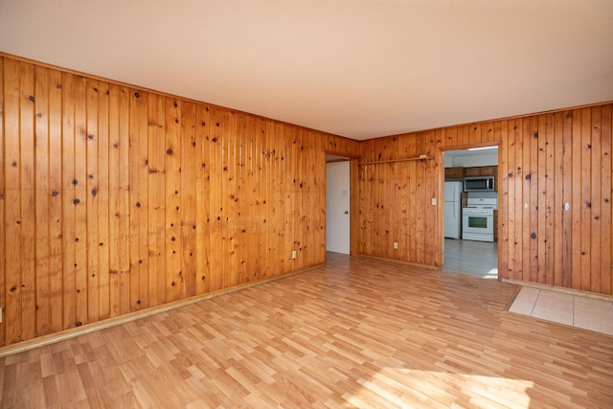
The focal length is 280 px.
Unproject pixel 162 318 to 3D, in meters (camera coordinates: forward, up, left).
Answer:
(2.97, -1.23, 1.56)

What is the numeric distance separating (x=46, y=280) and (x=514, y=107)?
563 centimetres

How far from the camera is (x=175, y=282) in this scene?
10.8ft

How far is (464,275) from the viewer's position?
4574 millimetres

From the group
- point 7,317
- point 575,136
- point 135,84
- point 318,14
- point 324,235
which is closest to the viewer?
point 318,14

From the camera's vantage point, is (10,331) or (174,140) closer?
(10,331)

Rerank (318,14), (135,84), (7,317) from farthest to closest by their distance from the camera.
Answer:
(135,84) > (7,317) > (318,14)

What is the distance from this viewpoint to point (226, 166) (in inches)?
148

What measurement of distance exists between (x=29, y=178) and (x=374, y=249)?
527 centimetres

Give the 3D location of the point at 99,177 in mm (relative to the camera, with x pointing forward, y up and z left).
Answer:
(2750, 268, 2073)

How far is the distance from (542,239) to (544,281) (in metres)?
0.59

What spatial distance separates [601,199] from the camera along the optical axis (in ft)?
11.7

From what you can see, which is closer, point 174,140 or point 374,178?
point 174,140

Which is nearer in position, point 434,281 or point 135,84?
point 135,84

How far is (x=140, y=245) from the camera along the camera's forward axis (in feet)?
9.89

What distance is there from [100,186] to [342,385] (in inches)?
112

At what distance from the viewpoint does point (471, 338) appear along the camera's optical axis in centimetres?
253

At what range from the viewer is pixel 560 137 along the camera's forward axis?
12.5 ft

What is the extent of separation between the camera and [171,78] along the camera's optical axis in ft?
9.02

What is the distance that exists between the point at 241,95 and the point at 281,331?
2.63 m

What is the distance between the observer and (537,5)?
1.70 m

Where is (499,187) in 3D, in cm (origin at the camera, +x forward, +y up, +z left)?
(429, 27, -301)

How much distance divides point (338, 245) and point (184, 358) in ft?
14.8
